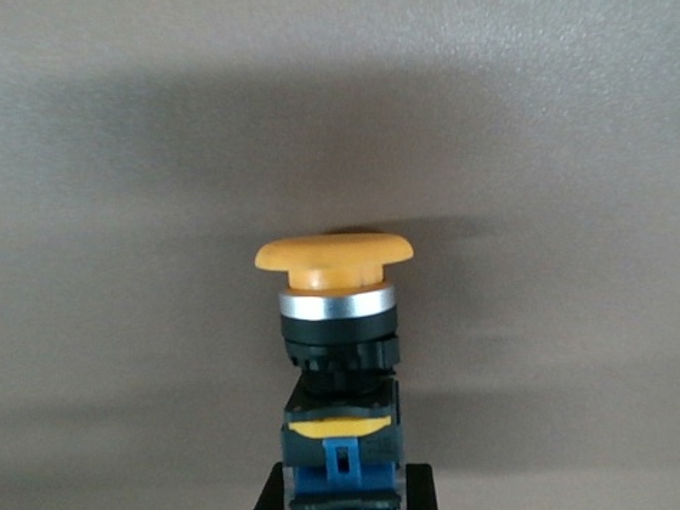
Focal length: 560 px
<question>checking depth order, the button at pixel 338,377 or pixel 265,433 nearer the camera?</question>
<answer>the button at pixel 338,377</answer>
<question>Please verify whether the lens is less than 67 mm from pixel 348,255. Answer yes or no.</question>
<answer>no</answer>
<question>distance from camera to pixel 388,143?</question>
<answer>around 15.1 cm</answer>
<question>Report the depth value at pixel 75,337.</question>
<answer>around 18.0 cm</answer>
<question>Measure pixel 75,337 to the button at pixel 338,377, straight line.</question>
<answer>around 9.3 cm</answer>
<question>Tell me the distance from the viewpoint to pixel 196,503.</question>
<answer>around 19.2 cm</answer>
